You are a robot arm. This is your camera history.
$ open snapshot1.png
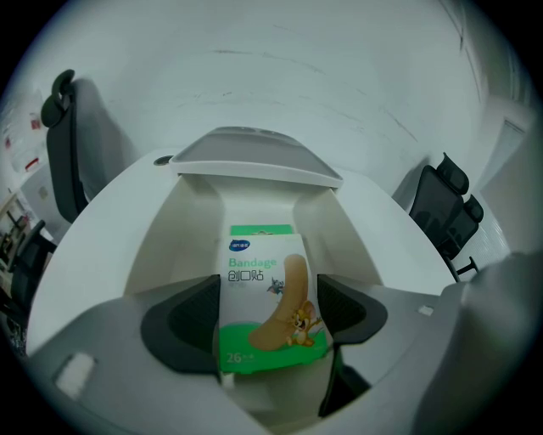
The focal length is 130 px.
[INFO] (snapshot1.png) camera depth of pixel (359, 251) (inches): 3.9
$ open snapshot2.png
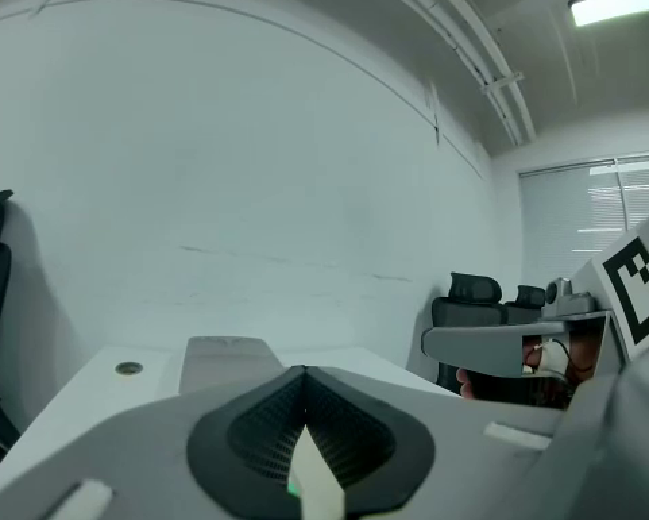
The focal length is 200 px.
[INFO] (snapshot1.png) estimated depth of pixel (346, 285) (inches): 2.5
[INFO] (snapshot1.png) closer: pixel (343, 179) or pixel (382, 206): pixel (343, 179)
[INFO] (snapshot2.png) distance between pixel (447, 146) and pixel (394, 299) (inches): 48.9
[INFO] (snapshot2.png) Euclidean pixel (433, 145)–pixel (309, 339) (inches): 55.5
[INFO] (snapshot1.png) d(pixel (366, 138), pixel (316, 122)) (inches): 10.0
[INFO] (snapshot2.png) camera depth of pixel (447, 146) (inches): 51.8
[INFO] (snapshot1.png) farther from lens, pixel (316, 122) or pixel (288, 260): pixel (316, 122)
